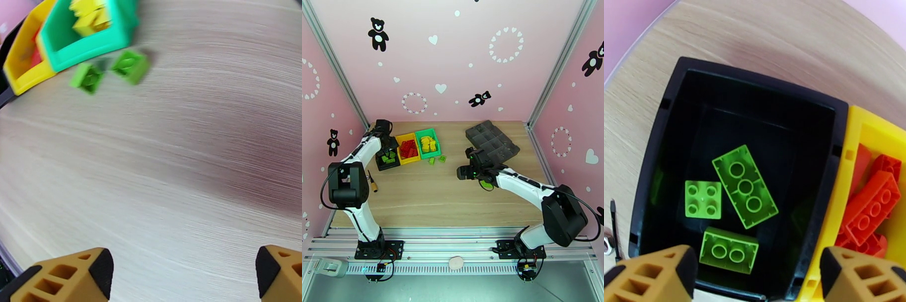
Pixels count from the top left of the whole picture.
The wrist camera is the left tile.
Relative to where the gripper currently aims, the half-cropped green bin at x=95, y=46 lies 103 mm to the left and 105 mm up.
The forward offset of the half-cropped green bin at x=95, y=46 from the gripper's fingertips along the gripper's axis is 182 mm.
